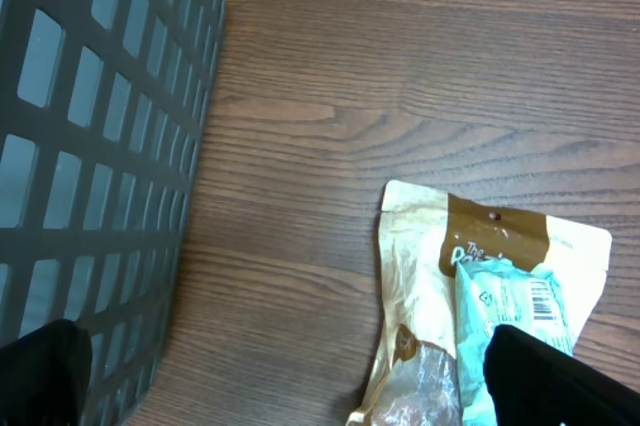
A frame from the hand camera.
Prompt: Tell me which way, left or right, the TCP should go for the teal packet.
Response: right

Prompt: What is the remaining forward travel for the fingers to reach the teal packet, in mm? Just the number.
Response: 125

